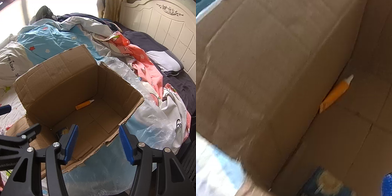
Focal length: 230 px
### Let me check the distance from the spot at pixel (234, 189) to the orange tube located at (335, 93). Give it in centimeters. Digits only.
19.1

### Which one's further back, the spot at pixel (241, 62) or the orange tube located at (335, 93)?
orange tube located at (335, 93)

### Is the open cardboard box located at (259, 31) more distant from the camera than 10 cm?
Yes

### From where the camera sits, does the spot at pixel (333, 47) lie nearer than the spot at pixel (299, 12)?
No

